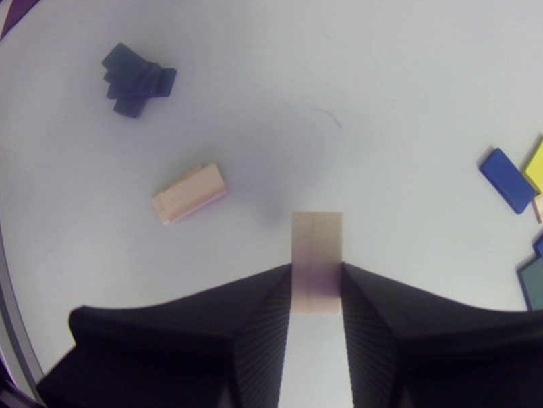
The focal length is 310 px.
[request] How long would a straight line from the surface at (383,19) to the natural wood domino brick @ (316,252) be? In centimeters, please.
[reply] 17.7 cm
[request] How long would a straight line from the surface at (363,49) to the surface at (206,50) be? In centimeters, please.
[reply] 11.2 cm
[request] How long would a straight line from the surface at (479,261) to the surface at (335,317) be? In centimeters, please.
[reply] 9.4 cm
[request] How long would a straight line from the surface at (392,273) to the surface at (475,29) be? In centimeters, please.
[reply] 20.0 cm
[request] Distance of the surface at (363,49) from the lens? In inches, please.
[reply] 7.3 in
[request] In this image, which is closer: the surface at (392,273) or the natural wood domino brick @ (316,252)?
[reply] The natural wood domino brick @ (316,252)
